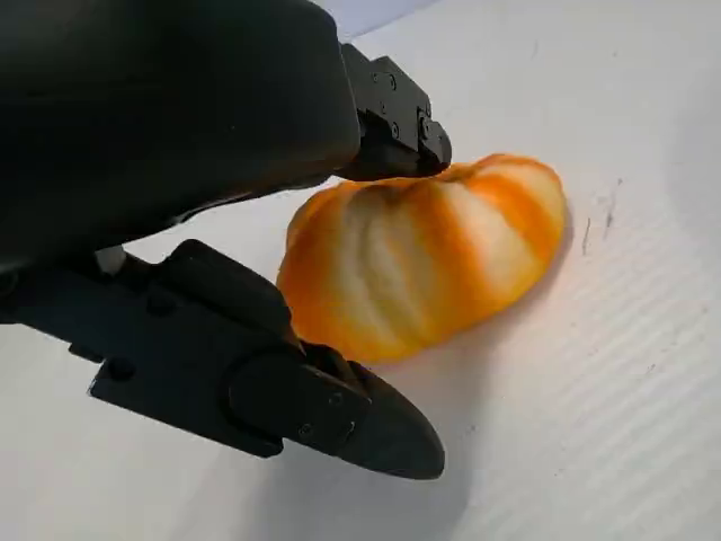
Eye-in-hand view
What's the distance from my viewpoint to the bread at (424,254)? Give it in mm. 140
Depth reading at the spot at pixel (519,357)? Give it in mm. 139
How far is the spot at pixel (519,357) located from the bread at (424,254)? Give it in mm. 44
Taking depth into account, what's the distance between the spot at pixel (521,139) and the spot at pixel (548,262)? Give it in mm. 90
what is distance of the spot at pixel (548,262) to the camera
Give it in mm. 151
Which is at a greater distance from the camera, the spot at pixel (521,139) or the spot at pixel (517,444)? spot at pixel (521,139)
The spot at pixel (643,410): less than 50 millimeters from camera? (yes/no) no
